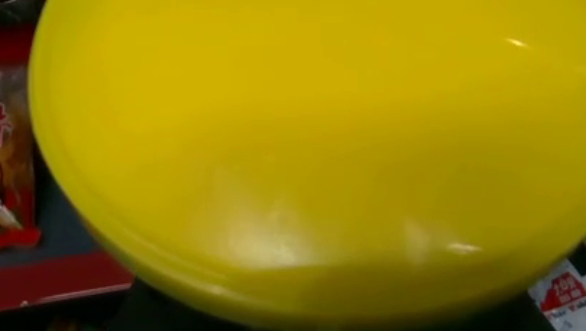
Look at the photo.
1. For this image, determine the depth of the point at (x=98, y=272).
17 in
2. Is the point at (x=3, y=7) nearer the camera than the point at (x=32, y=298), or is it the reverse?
the point at (x=32, y=298)
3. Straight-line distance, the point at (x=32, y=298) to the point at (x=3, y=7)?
14 in
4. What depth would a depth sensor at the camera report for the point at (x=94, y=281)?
17 in
